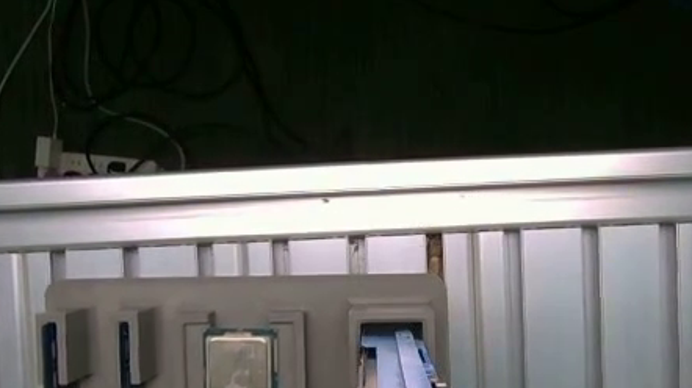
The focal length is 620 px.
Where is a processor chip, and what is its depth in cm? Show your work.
Pixel: (237, 355)
Edge pixels: (205, 366), (273, 366)
Size in the image = 273 − 205 = 68 px
Real size ≈ 3.4 cm
Depth = focal length × real size / size in the image = 620 × 3.4 / 68 = 31.0 cm
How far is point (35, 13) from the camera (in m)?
1.173
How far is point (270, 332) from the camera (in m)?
0.306
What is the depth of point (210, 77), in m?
1.154
